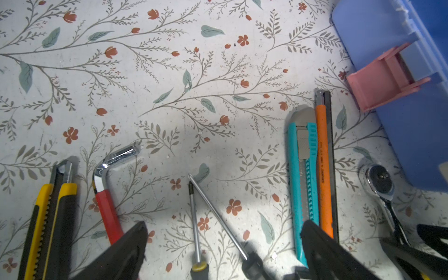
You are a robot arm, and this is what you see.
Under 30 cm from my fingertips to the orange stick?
yep
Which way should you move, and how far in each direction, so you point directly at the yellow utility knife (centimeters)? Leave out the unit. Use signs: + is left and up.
[16.3, -6.0]
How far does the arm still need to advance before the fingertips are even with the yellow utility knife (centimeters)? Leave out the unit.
3.0
